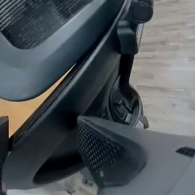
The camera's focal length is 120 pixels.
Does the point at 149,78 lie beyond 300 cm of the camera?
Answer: No
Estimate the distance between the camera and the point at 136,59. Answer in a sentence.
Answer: The camera's distance to the point at 136,59 comes out to 152 cm.
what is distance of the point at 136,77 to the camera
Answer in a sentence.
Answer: By my estimate, the point at 136,77 is 139 cm from the camera.
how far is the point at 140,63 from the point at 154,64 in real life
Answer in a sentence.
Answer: The actual distance between the point at 154,64 and the point at 140,63 is close to 15 cm.
